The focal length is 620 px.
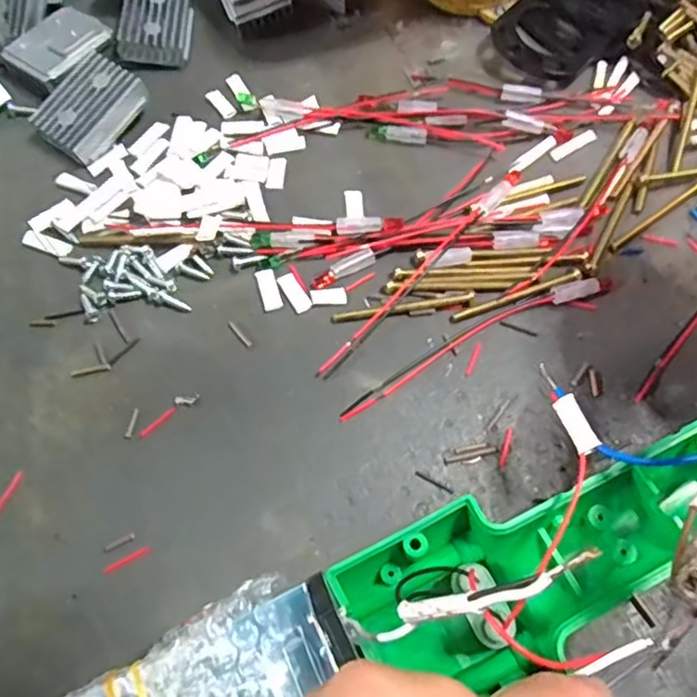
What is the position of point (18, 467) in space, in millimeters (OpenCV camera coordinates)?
(-117, 42, 220)

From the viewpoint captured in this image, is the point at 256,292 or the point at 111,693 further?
the point at 256,292

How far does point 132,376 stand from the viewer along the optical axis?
9.34 inches

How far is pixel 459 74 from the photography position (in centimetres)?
30.8

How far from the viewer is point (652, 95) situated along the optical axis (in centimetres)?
30.3

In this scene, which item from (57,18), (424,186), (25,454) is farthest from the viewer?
(57,18)

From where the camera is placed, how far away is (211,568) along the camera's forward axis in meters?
0.21

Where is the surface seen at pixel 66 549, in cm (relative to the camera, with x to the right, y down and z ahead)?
(-9.5, 6.8, 20.9)

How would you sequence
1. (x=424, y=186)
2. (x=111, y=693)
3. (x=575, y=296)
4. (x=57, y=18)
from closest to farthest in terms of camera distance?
(x=111, y=693), (x=575, y=296), (x=424, y=186), (x=57, y=18)

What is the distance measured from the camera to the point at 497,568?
0.646ft

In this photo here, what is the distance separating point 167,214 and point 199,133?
0.161ft

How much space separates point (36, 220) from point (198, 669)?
0.645 feet

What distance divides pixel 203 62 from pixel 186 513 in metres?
0.22

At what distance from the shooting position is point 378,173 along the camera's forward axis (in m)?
0.28

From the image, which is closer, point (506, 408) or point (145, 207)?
point (506, 408)

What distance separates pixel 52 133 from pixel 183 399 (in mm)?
140

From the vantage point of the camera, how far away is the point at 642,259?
0.26 meters

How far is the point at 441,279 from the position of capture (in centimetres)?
25.2

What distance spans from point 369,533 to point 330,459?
29 mm

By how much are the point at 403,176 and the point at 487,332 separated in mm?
84

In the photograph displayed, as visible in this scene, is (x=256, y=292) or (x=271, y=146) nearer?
(x=256, y=292)

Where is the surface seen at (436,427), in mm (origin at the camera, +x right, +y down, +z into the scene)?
(32, 29, 228)

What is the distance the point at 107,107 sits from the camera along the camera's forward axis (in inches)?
11.02
